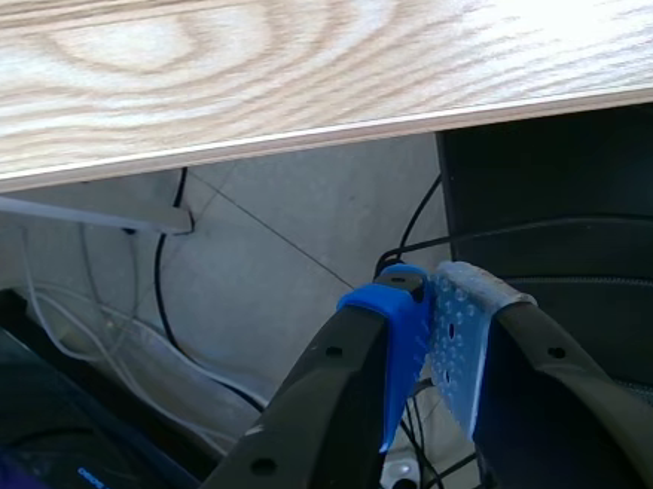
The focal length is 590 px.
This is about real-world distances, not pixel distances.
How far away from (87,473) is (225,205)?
0.411 m

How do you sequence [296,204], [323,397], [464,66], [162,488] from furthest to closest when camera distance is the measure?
[296,204] → [162,488] → [464,66] → [323,397]

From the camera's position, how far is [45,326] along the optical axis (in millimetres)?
918

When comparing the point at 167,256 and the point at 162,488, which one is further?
the point at 167,256

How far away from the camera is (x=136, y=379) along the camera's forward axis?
3.059 feet

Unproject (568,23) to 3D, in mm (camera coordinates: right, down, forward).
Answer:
(60, -55, 140)

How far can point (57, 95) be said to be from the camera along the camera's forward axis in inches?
6.08

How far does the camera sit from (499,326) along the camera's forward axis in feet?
0.314

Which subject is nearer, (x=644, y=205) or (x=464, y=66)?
(x=464, y=66)

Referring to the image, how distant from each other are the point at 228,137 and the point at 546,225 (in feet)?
0.898

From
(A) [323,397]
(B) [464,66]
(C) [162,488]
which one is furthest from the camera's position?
(C) [162,488]

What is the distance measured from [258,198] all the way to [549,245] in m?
0.600

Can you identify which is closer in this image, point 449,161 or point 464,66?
point 464,66

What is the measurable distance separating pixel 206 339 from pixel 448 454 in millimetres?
412

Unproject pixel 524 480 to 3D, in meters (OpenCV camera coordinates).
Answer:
(0.031, 0.037, 0.088)

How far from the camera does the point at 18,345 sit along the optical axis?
83.7 centimetres

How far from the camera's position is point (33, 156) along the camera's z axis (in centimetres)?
15.5

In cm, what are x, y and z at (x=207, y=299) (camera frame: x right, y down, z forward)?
(-18.1, 8.5, 92.0)

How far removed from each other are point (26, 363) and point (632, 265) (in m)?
0.787

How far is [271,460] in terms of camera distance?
67 mm

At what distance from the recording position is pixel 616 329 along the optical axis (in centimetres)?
36.3

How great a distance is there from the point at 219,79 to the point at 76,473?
72.1 centimetres

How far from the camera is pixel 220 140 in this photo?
0.150 m
